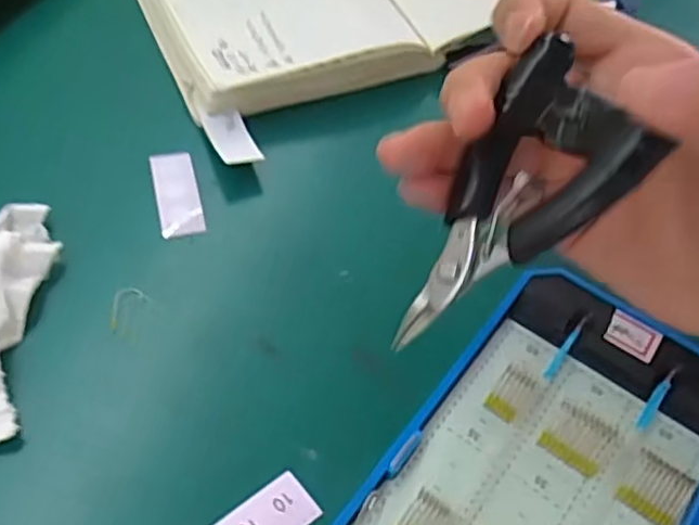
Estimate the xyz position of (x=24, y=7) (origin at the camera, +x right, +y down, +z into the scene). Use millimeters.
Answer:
(-183, -144, 382)

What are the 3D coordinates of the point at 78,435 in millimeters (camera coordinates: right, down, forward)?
(-95, 61, 238)

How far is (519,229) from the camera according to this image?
0.199 metres

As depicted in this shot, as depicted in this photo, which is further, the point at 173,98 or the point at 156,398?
the point at 173,98

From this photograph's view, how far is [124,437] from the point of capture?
23.9 centimetres

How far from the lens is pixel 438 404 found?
25.3cm

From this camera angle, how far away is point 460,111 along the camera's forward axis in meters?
0.191

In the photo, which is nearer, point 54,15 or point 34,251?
point 34,251

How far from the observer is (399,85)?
14.44 inches

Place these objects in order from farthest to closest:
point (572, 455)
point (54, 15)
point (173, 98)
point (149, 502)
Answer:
1. point (54, 15)
2. point (173, 98)
3. point (572, 455)
4. point (149, 502)

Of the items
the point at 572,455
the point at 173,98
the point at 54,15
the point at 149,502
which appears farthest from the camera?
the point at 54,15

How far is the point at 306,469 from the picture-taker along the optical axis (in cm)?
24.1

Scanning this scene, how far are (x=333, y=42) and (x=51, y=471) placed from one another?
0.231m

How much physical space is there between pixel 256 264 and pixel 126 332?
0.200 ft

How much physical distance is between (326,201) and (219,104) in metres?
0.067

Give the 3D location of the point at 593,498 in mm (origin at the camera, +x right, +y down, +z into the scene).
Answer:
(80, 78, 244)

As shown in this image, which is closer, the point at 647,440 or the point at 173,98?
the point at 647,440

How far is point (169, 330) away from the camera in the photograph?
0.263 m

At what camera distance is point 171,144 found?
32.4 centimetres

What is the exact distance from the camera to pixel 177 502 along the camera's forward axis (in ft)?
0.753

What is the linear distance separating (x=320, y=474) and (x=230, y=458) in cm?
3.1

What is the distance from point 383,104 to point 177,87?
10.4cm

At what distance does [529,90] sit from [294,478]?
0.143m
